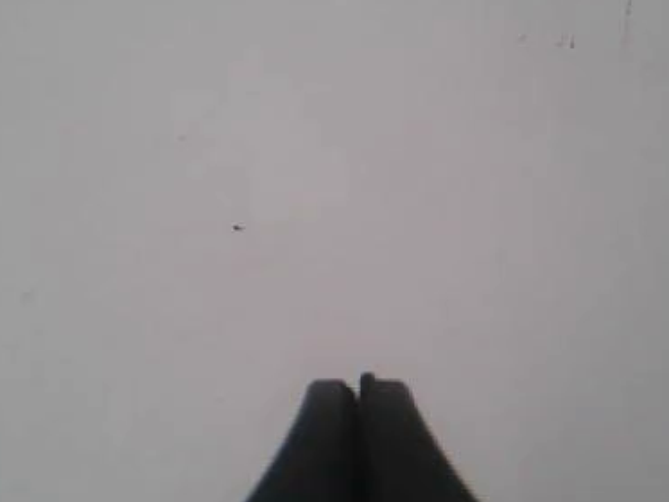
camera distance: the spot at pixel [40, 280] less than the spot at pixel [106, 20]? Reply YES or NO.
YES.
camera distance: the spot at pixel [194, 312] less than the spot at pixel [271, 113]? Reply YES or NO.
YES.
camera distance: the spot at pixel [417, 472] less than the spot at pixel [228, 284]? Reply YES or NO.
YES.
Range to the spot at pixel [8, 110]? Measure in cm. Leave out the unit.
33.6
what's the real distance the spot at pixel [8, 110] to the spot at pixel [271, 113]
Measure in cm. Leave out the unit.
10.3
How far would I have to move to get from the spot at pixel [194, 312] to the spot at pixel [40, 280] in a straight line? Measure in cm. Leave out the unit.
5.4
